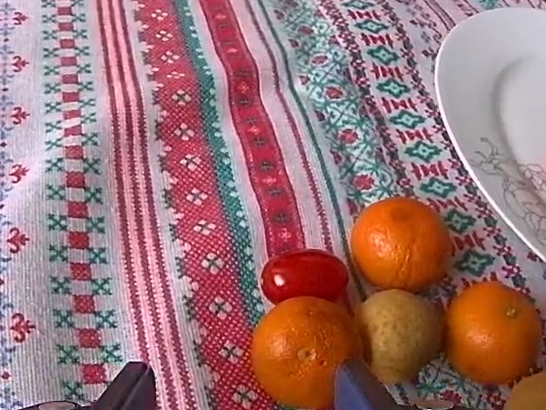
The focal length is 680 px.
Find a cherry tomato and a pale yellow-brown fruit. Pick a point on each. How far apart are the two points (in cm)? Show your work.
Cherry tomato: at (304, 273), depth: about 20.2 cm
Pale yellow-brown fruit: at (401, 330), depth: about 18.7 cm
Offset in the image plane: about 3.0 cm
Depth offset = 20.2 - 18.7 = 1.5 cm
Distance = sqrt(offset in the image plane^2 + depth offset^2) = sqrt(3.0^2 + 1.5^2) = 3.4 cm
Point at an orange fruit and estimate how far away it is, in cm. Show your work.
Pixel: (401, 243)
Opposite edges: (349, 238), (451, 248)
Size in the image = sqrt((451 - 349)^2 + (248 - 238)^2) = 102 px
True size: about 3.3 cm
Distance = focal length * true size / size in the image = 680 * 3.3 / 102 = 22.0 cm
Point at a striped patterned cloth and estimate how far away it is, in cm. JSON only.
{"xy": [19, 136], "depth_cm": 22.9}
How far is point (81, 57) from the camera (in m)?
0.261
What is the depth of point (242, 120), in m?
0.255
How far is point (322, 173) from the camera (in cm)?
24.3
